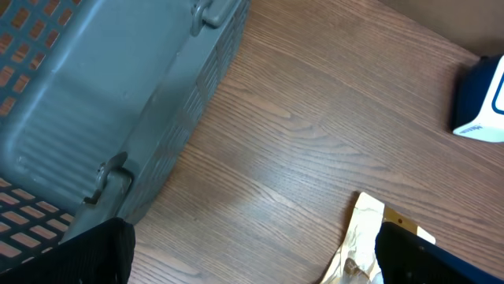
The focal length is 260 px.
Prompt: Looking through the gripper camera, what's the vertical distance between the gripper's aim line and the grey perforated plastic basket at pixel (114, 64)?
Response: 0.007 metres up.

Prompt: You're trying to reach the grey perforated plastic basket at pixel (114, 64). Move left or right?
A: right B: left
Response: B

